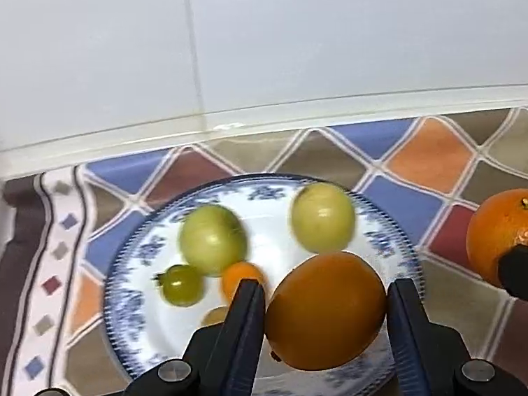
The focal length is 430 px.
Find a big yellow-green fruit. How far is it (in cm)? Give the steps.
Location: (324, 215)
Endpoints: (290, 217), (355, 217)
Apparent span = 355 - 290 = 65 px
Real span ~ 4.5 cm
Depth = focal length * real span / apparent span = 430 * 4.5 / 65 = 29.8 cm
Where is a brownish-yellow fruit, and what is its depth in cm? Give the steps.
Location: (324, 317)
Endpoints: (280, 358), (371, 267)
Apparent span = sqrt((371 - 280)**2 + (358 - 267)**2) = 129 px
Real span ~ 3.7 cm
Depth = focal length * real span / apparent span = 430 * 3.7 / 129 = 12.3 cm
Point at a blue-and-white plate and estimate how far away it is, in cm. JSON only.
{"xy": [145, 329], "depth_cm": 24.7}
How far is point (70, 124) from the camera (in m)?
0.332
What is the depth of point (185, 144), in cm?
35.0
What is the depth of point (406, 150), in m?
0.388
